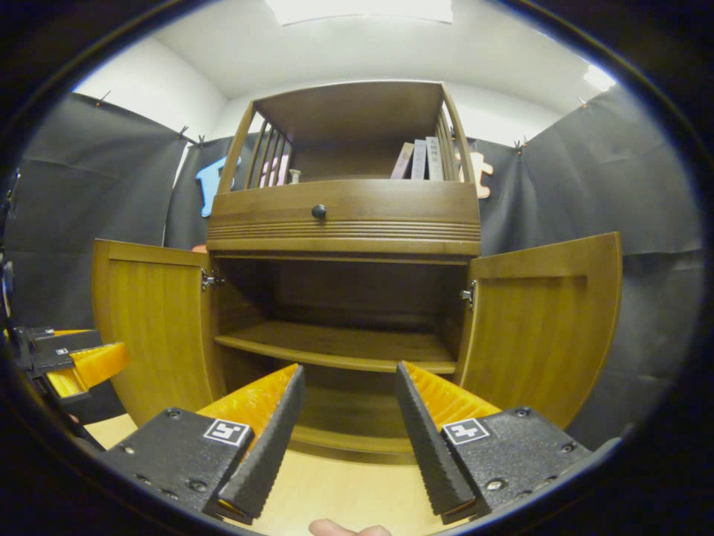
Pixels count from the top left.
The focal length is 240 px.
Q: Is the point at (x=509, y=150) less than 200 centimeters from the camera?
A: yes
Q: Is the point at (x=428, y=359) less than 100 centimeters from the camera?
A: yes
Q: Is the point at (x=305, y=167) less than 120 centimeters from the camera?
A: yes
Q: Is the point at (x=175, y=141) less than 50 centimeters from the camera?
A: no
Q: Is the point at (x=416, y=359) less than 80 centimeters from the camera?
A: yes
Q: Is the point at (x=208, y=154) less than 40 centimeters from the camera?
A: no
